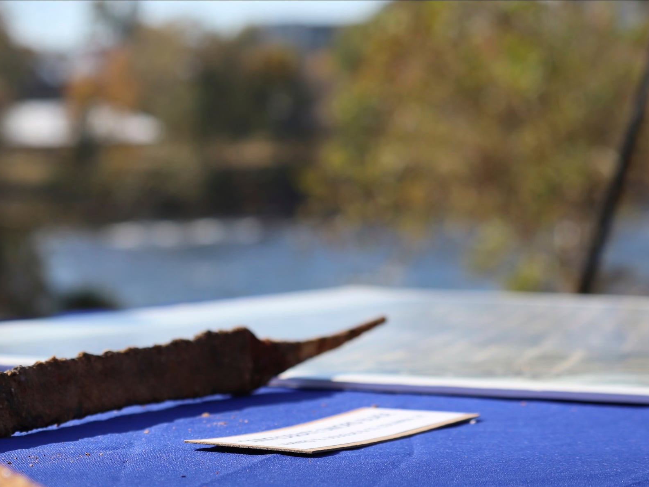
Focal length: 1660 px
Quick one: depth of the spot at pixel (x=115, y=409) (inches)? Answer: 21.1 inches
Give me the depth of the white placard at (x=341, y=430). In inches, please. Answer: 20.0 inches
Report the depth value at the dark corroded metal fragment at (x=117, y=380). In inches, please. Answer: 20.9 inches
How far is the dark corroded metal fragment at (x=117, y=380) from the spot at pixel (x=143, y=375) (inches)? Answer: 0.5 inches
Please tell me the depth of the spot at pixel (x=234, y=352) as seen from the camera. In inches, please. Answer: 22.6 inches
